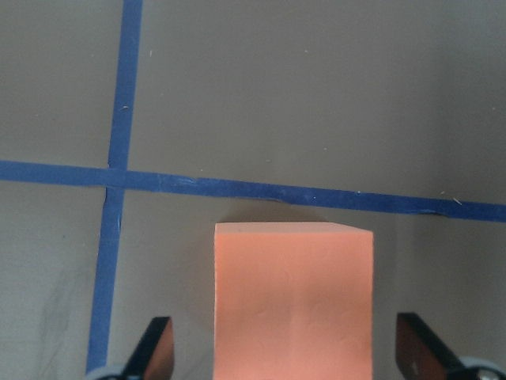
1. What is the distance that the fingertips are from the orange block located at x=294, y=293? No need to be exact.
3 centimeters.
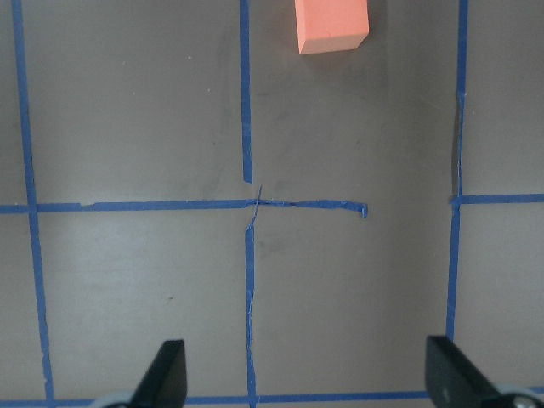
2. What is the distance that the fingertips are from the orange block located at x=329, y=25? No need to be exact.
31 centimeters.
